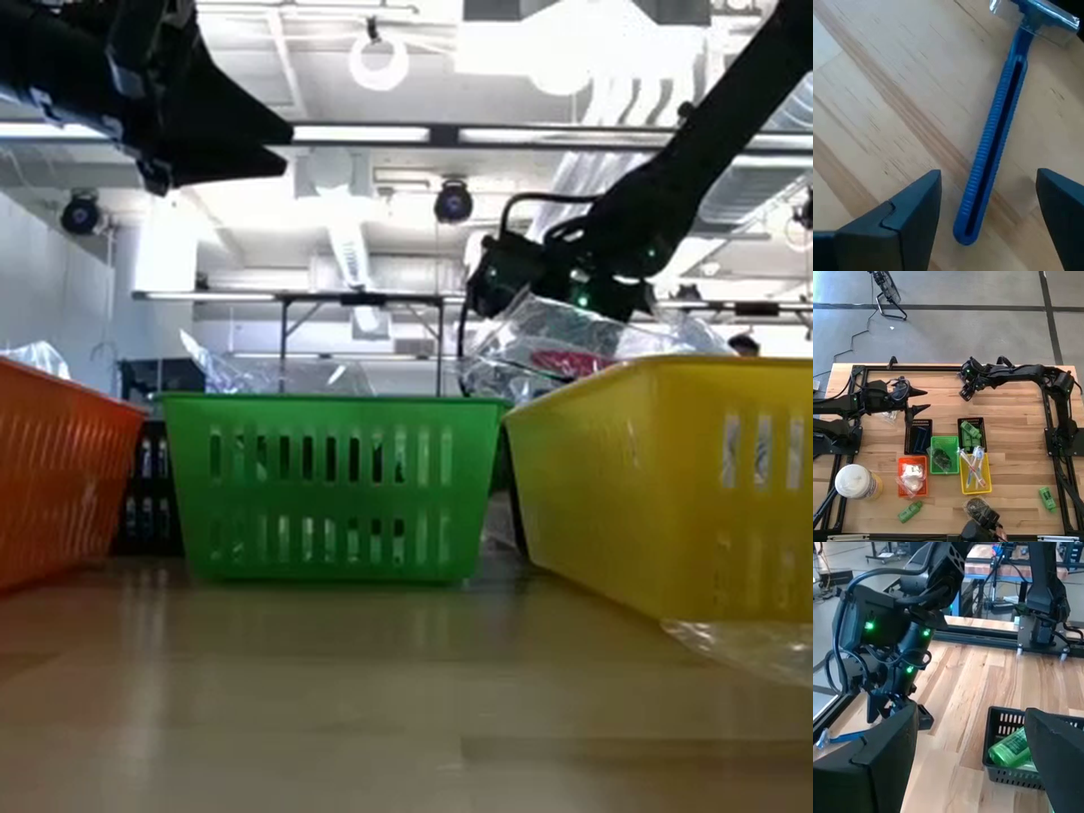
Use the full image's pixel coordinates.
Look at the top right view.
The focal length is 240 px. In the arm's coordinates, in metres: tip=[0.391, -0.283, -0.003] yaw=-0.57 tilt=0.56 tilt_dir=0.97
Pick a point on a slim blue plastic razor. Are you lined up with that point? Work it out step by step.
Slim blue plastic razor: at (996, 143)
Going straight down, the gripper lands at: (993, 176)
Offset right in the picture ≈ 0.001 m
Offset up in the picture ≈ 0.014 m
Picture right, in the arm's axes = (cos(yaw), sin(yaw)) = (cos(-0.57), sin(-0.57)) = (0.842, -0.540)
Picture up, in the arm's axes = (-sin(yaw), cos(yaw)) = (0.540, 0.842)
Move = offset right × picture right + offset up × picture up = 0.001 × (0.842, -0.540) + 0.014 × (0.540, 0.842) = (0.008, 0.011) m
Goal = tip + move = (0.391, -0.283) + (0.008, 0.011) = (0.399, -0.272) m
Distance to move = √(0.008² + 0.011²) = 0.014 m
Lined up (within 0.02 m)? 0.014 < 0.02, so yes
